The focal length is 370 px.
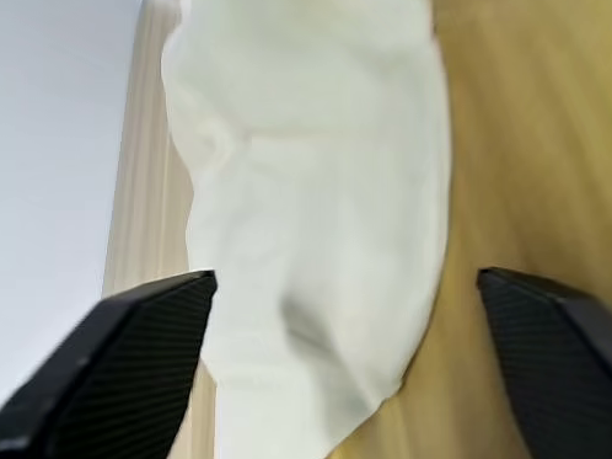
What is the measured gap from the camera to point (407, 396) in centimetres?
11.5

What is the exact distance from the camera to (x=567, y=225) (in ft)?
0.285

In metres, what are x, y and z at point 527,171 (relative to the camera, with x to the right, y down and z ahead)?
(0.060, -0.016, 0.096)

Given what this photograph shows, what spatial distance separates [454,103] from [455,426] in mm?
98

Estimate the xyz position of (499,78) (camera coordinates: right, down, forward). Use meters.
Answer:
(0.057, -0.045, 0.107)

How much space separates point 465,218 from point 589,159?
1.34 inches

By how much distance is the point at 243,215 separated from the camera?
21.7cm

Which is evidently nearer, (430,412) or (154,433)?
(154,433)

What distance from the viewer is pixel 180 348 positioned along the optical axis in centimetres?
8.3

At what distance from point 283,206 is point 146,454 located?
0.424 ft

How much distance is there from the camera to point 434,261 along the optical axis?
0.113 meters

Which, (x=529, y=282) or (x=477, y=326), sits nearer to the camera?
(x=529, y=282)

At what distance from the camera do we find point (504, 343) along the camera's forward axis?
7.7 centimetres

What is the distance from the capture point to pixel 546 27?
3.86 inches

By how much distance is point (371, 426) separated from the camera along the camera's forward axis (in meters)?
0.124

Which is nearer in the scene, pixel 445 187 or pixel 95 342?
pixel 95 342

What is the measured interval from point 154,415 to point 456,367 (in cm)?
7.8

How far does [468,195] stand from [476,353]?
46 millimetres

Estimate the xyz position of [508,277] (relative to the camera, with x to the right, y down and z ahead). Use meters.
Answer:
(0.042, 0.010, 0.075)

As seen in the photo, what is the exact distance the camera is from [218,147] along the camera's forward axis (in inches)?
9.95
